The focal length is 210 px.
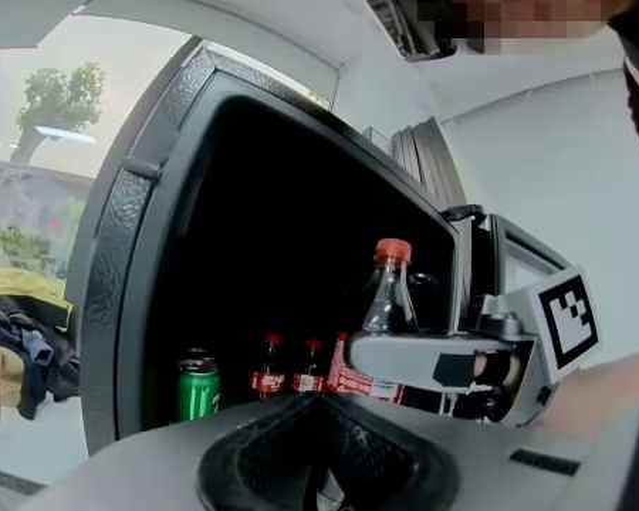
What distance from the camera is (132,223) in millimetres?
93

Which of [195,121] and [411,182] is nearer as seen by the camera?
[195,121]

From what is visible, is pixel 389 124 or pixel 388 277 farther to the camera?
pixel 389 124

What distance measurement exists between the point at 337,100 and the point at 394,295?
60.83 inches

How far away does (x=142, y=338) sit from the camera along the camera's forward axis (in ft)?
0.279

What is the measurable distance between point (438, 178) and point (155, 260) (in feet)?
2.913

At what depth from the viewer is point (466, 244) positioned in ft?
0.922

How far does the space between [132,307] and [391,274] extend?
0.172 metres

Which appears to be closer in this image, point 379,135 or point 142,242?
point 142,242

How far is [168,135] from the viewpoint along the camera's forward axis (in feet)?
0.348

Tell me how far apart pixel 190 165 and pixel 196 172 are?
0.046 ft

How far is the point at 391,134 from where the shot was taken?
118.1cm

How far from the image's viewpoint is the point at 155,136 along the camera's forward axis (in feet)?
0.336

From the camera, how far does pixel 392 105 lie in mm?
1289

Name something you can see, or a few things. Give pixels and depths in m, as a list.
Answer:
- open black fridge (146, 259): 0.093 m
- green can (199, 389): 0.195 m

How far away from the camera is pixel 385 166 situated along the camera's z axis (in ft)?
0.679

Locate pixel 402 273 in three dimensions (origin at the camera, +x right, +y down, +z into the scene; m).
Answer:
(0.067, 0.013, 0.167)

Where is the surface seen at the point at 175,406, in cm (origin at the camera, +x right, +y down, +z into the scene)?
(-16.8, 16.7, 17.9)
